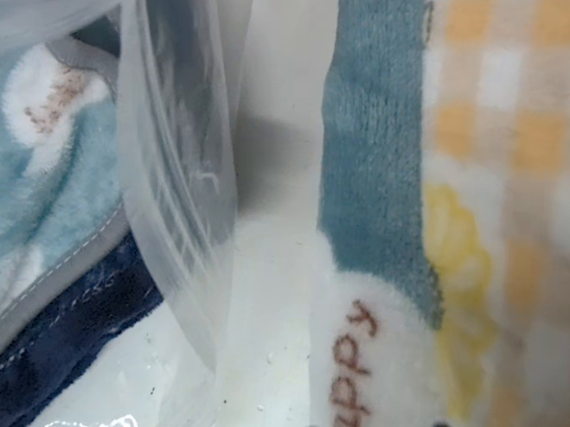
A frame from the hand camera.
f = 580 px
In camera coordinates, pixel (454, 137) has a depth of 12 cm.
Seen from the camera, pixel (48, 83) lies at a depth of 24 cm.
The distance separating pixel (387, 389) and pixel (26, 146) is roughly 17 cm.
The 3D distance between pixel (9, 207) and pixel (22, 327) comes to 5 cm.
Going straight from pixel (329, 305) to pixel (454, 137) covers 6 cm.
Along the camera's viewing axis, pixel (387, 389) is 15 cm out.
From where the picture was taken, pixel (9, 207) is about 24 cm away.
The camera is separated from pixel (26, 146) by 24 cm.
